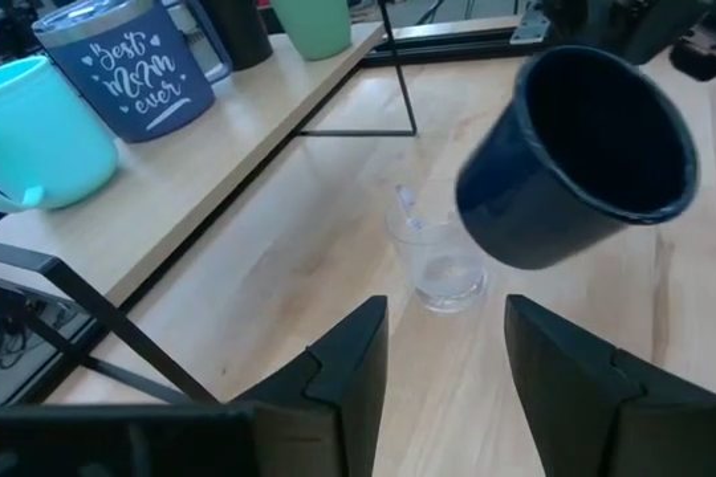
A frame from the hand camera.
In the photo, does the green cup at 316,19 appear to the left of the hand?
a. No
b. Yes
b
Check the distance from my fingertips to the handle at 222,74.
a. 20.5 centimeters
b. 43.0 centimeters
b
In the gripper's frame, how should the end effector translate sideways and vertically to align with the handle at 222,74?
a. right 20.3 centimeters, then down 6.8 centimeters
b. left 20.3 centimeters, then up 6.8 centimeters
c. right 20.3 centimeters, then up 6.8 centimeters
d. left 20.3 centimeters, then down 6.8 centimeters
b
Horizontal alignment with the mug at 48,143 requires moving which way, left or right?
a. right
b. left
b
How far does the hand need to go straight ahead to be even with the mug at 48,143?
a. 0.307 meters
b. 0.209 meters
b
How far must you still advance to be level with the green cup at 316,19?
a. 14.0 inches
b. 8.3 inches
a
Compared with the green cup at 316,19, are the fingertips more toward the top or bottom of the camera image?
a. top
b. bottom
b
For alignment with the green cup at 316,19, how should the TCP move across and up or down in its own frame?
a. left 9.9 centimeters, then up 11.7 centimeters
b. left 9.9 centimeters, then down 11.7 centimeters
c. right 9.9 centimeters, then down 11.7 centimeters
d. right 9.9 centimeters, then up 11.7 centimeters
a
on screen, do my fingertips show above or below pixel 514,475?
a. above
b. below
a
